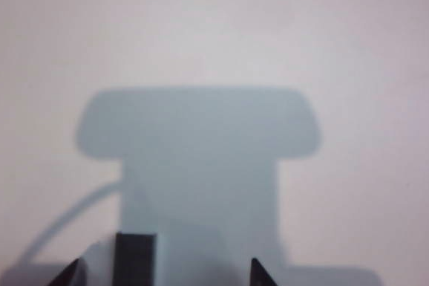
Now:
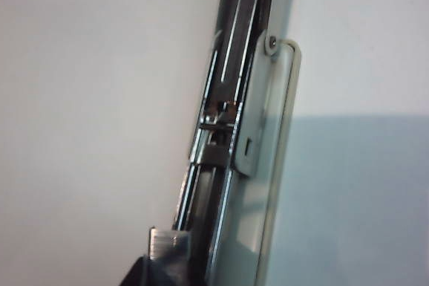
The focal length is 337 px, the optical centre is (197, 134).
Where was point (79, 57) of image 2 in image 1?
out of view
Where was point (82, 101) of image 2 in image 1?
out of view
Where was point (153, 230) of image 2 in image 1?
moved
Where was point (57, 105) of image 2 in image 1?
out of view
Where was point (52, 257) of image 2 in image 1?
out of view
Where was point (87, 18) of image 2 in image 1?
out of view
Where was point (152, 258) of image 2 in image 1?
on the gripper
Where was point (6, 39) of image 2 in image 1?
out of view
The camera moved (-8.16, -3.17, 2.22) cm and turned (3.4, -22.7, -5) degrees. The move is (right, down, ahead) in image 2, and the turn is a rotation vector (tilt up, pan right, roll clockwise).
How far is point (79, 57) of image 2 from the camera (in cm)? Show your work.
Same point in image 1: out of view, so can't triangulate
Depth ≈ 18.7 cm
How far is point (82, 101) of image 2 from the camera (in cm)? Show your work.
Same point in image 1: out of view, so can't triangulate
Depth ≈ 17.9 cm
